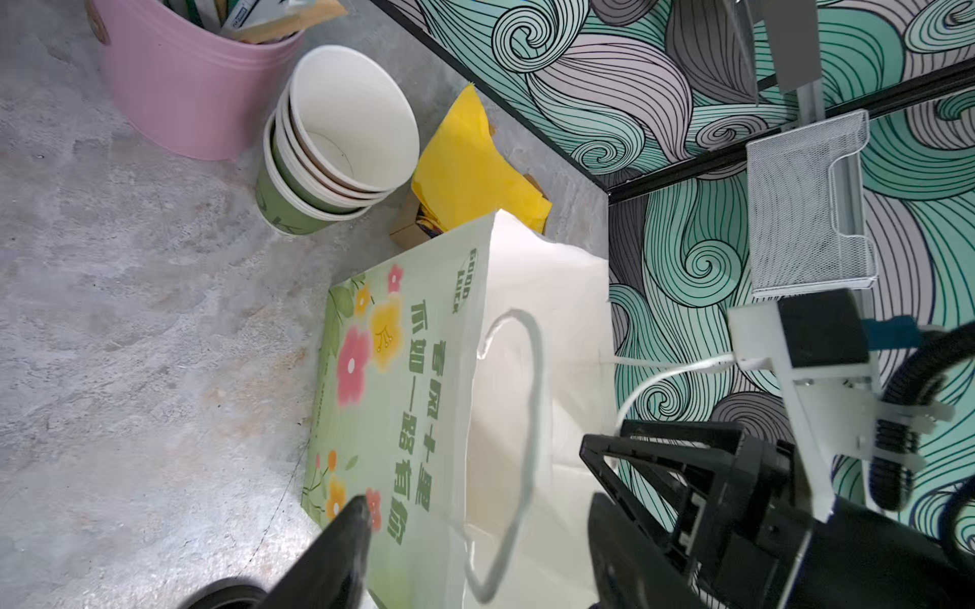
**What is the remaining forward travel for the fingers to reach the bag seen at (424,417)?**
6.9 cm

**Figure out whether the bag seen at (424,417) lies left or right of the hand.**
left

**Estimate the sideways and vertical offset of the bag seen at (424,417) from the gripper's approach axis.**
left: 2.8 cm, down: 3.5 cm

